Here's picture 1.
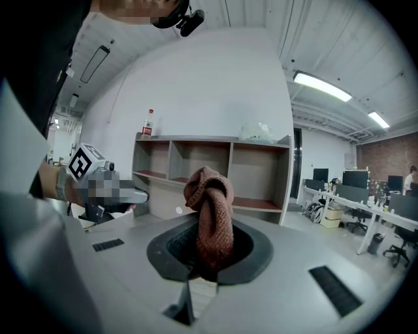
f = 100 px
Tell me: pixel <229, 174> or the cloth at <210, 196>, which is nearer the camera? cloth at <210, 196>
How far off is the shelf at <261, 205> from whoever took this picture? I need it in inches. 15.9
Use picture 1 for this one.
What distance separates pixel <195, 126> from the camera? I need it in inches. 23.2
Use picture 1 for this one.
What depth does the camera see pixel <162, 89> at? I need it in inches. 26.8
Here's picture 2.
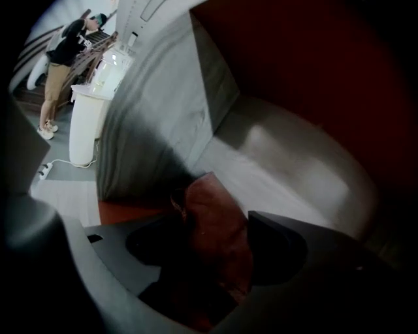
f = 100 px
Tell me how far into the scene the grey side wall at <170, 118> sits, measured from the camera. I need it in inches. 3.5
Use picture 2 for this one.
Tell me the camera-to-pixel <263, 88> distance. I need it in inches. 3.7
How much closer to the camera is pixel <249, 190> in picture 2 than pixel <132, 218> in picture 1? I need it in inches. 16.8
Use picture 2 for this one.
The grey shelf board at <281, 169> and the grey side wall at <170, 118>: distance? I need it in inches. 5.3
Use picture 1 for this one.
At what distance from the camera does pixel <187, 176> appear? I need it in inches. 23.7
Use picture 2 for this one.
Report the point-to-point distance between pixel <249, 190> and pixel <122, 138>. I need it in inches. 5.8
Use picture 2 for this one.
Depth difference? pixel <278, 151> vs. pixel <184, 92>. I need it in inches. 1.0
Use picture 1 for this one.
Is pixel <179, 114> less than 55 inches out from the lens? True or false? true
